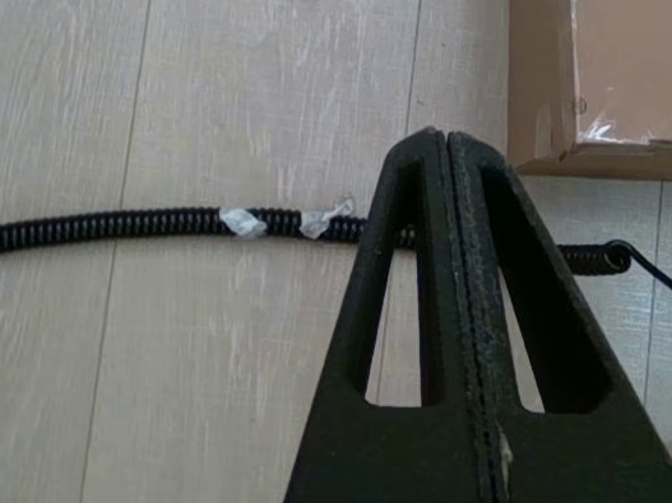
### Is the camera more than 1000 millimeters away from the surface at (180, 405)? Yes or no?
no

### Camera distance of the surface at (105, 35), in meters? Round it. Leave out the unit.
0.65

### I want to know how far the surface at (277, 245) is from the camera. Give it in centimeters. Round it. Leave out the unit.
65

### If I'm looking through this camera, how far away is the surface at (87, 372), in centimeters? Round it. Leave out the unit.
65

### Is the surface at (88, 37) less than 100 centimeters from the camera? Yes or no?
yes

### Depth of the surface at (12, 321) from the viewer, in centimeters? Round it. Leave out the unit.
64

